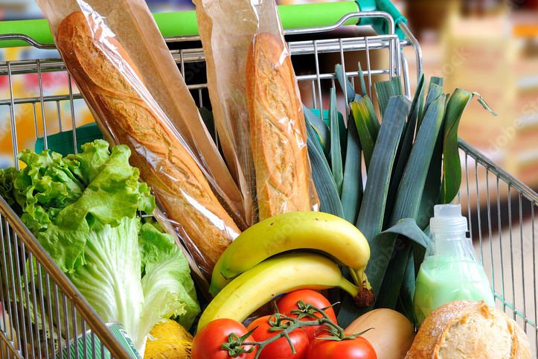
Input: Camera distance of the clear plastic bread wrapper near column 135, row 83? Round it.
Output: About 108 cm.
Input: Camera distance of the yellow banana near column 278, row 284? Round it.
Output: About 99 cm.
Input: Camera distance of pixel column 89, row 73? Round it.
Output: About 105 cm.
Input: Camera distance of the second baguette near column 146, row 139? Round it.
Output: About 106 cm.
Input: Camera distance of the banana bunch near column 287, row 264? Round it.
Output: About 101 cm.
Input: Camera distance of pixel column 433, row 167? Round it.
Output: About 115 cm.
